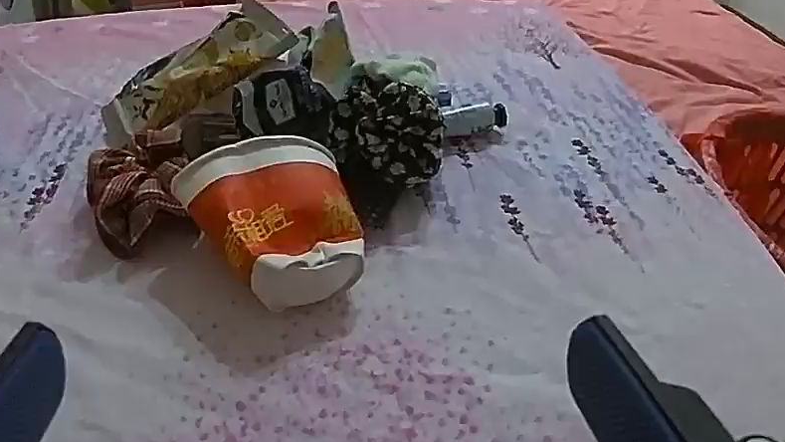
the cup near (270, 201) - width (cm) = 6.8
